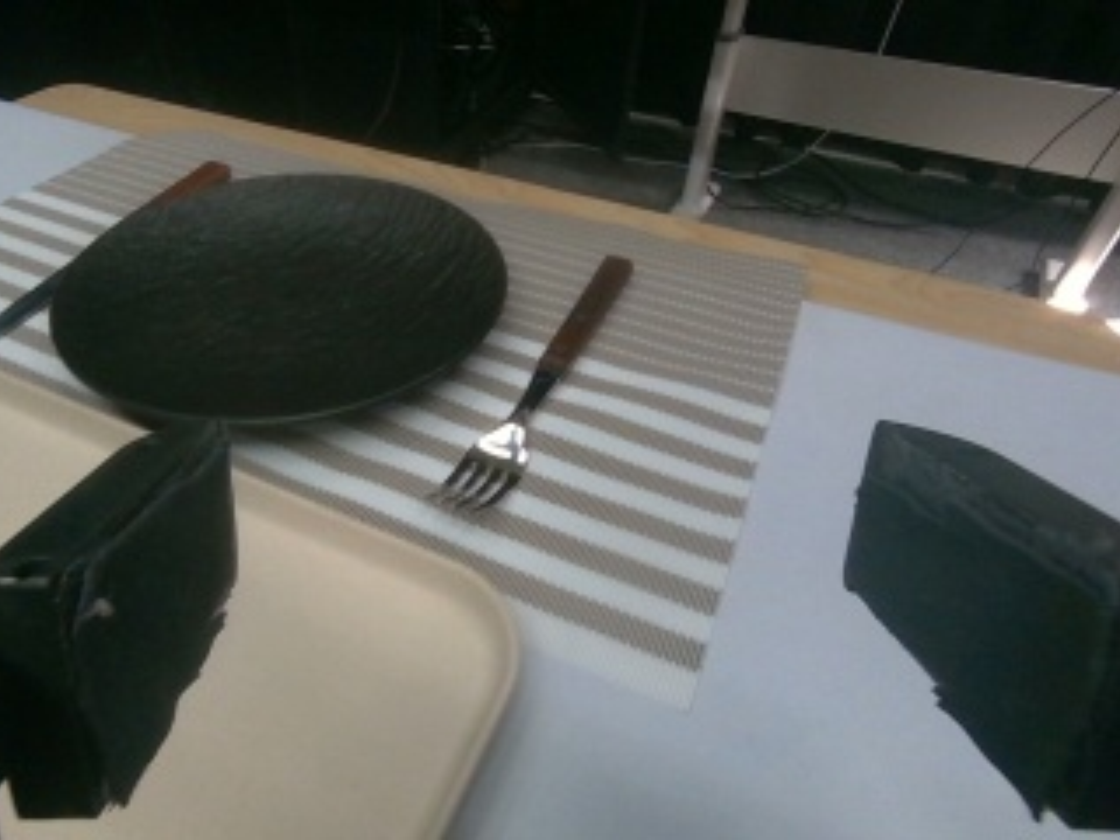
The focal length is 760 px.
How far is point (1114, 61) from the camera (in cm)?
155.5
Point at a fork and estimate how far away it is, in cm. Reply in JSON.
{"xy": [484, 481], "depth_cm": 29.4}
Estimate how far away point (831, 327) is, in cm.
37.5
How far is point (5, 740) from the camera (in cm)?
6.4
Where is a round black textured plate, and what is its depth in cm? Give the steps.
Position in the image: (288, 295)
Edge pixels: (54, 299), (502, 299)
Span in pixels = 502 - 54 = 448 px
Physical span ≈ 20.4 cm
Depth = focal length × physical span / span in pixels = 760 × 20.4 / 448 = 34.6 cm
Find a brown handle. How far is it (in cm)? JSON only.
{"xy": [610, 274], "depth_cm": 39.0}
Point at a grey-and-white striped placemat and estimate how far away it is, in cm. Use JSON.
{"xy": [603, 547], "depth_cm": 27.2}
